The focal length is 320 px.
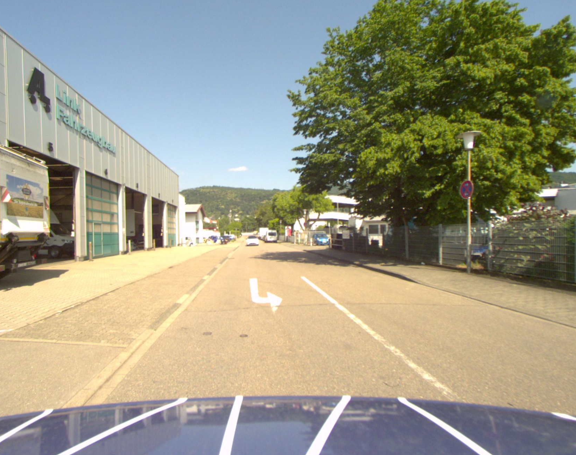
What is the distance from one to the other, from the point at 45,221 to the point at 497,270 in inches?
539

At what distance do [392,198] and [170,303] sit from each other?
1209 centimetres

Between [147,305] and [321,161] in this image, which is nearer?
[147,305]

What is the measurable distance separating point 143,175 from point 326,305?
858 inches

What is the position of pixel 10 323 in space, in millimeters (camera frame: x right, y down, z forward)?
(-5017, 1725, 4969)

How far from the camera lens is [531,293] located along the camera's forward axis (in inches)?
342

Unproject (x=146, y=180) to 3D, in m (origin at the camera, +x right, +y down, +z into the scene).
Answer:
(-11.82, -3.92, 24.80)

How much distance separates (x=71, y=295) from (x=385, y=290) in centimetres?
862

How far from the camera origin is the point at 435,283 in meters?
10.6

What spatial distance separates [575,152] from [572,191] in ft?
188

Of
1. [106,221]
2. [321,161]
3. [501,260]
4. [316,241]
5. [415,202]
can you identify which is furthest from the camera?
[316,241]

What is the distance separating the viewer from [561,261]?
8.52 meters

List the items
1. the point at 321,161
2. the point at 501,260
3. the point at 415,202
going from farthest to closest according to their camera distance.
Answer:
1. the point at 415,202
2. the point at 321,161
3. the point at 501,260

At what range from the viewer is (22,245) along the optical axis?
758cm

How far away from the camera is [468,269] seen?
14.4m

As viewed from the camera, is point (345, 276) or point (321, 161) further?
point (321, 161)

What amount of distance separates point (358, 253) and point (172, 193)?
69.3 ft

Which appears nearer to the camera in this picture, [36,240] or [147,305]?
[147,305]

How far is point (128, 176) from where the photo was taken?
21064 millimetres

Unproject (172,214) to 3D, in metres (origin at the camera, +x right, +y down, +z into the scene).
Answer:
(-13.24, -1.50, 34.24)

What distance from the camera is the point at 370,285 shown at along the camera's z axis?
1029cm

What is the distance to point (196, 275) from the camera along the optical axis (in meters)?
12.4

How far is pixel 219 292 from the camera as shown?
895 cm
